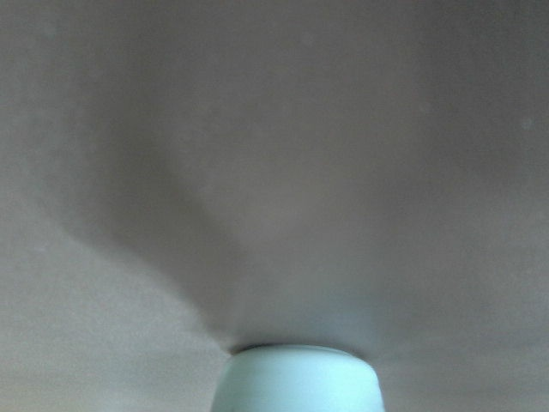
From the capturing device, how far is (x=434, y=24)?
0.121 ft

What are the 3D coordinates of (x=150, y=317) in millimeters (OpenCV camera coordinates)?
(-35, 31, 114)

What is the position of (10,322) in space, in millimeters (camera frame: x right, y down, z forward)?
(-84, 36, 126)

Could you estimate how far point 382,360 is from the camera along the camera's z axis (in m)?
0.141

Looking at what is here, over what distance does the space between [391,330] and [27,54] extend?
0.105 m

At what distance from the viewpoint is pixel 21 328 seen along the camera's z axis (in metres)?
0.131

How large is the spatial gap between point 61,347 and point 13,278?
67 millimetres

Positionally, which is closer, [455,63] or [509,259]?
[455,63]

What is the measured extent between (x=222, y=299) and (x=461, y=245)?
5.6cm

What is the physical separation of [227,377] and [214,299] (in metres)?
0.037

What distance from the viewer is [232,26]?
38 mm

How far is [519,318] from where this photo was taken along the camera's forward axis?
99 millimetres

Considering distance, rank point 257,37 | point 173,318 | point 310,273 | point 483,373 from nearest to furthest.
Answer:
point 257,37 → point 310,273 → point 173,318 → point 483,373

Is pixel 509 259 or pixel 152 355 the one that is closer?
pixel 509 259

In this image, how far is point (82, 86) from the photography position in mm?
45

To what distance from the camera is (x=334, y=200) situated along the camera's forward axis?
6.1 centimetres

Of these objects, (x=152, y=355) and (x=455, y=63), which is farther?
(x=152, y=355)

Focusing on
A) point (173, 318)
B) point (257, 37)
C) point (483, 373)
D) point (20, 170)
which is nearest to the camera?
point (257, 37)

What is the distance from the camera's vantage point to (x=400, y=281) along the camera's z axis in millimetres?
84

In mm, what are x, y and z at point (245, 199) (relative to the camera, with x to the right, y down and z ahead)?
(-5, -1, 63)

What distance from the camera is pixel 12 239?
0.078m

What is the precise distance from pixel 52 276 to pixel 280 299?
2.11 inches

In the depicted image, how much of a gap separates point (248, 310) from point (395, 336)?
0.146ft
